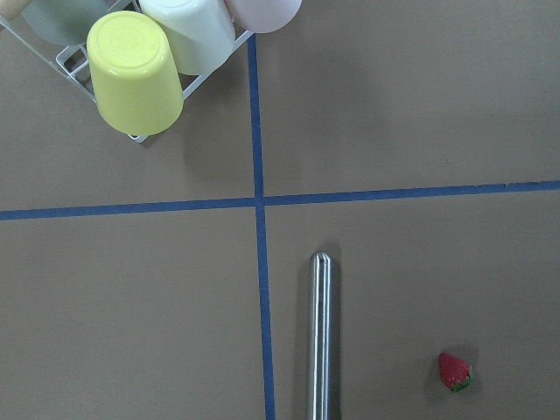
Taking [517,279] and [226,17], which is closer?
[226,17]

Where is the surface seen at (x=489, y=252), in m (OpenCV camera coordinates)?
(0.222, 0.043, 0.432)

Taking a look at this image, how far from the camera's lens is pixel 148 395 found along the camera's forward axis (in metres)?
0.422

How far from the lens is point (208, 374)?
42.4 centimetres

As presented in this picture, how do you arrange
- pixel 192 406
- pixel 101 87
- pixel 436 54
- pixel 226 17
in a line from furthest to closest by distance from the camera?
pixel 436 54
pixel 192 406
pixel 226 17
pixel 101 87

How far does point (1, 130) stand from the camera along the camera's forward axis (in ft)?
1.481

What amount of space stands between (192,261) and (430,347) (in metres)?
0.266

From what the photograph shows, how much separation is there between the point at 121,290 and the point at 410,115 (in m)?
0.366

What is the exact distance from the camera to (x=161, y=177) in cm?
44.4

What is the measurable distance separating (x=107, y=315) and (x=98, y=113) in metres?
0.221

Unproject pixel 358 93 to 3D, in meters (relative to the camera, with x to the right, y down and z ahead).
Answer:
(0.086, -0.132, 0.450)

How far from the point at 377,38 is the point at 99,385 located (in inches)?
18.94

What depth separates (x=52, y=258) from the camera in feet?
1.434

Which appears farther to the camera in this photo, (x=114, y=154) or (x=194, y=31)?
(x=114, y=154)

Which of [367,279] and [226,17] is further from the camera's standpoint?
[367,279]

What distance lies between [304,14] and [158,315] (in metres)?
0.369

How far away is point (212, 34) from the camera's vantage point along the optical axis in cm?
33.4

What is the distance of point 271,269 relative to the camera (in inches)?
17.06

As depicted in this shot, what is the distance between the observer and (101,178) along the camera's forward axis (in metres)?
0.445

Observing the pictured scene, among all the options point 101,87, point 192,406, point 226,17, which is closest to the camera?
point 101,87

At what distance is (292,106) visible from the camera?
0.450m

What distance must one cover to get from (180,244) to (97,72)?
197 mm

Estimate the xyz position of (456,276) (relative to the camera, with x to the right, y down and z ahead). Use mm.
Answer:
(186, 68, 430)
